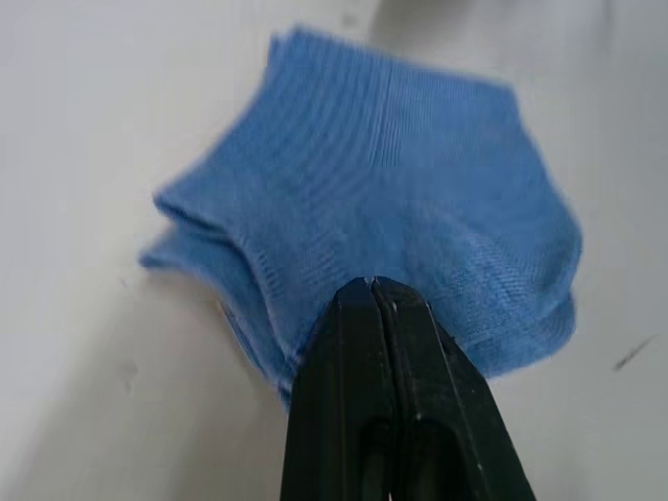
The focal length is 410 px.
- what depth is pixel [578, 420] at
[A] 60 mm [B] 99 mm [C] 163 mm
- B
- camera to pixel [221, 161] distance pls
[A] 111 mm [B] 230 mm [C] 54 mm
- A
- Looking at this photo, what's the depth of pixel [379, 277]?
[A] 49 mm [B] 25 mm [C] 13 mm [D] 95 mm
- D
